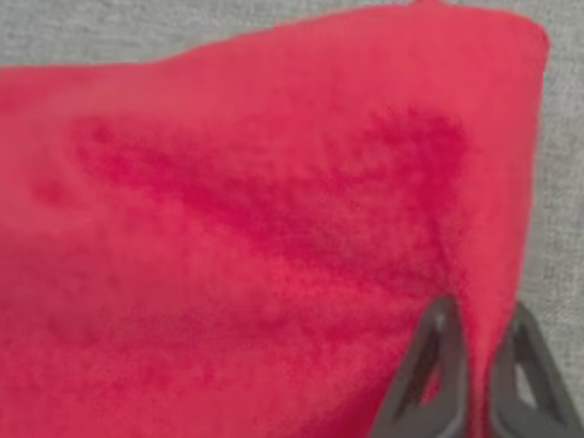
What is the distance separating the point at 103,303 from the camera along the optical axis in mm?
133

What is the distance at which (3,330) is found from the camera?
0.136 m

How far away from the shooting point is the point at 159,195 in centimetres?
13.5

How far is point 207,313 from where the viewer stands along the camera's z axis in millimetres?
130

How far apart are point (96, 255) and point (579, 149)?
0.096 meters

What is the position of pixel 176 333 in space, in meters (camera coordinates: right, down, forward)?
(-0.020, 0.021, 0.131)

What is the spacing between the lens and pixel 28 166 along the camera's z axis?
5.66 inches

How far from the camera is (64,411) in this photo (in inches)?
5.17

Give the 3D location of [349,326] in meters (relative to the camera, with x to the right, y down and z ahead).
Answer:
(0.010, 0.019, 0.124)

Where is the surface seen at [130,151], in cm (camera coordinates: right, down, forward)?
(-2.8, -1.2, 13.4)

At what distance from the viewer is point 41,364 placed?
134 millimetres

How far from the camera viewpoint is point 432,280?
4.61 inches

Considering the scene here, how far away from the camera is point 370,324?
0.123 meters
